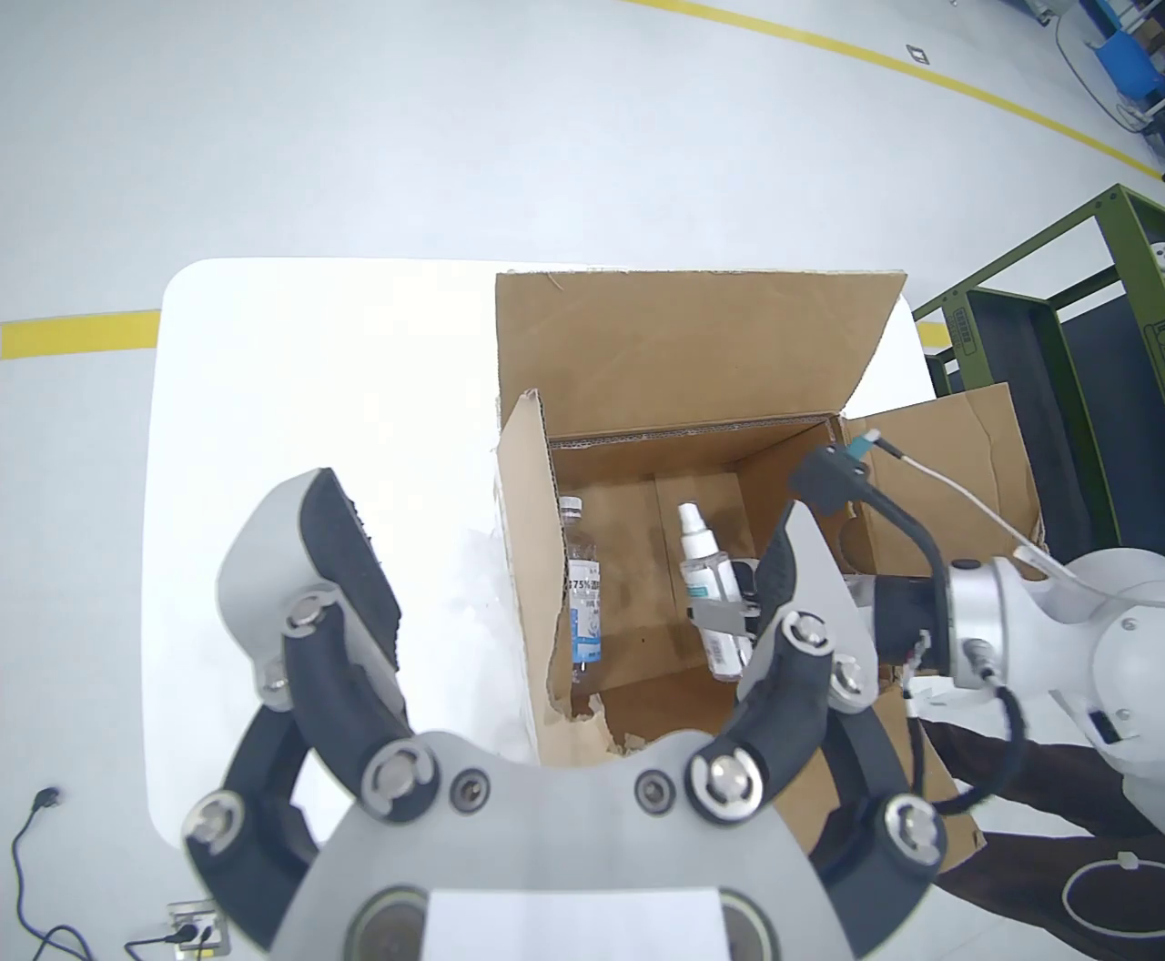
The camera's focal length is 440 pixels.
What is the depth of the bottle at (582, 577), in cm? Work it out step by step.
Physical size: about 16.2 cm
Opposite edges: (576, 497), (589, 666)
Apparent size = sqrt((589 - 576)^2 + (666 - 497)^2) = 169 px
Depth = focal length * physical size / apparent size = 440 * 16.2 / 169 = 42.2 cm
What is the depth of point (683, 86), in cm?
154.0
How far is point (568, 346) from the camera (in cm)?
27.2
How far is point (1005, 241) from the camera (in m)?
1.77
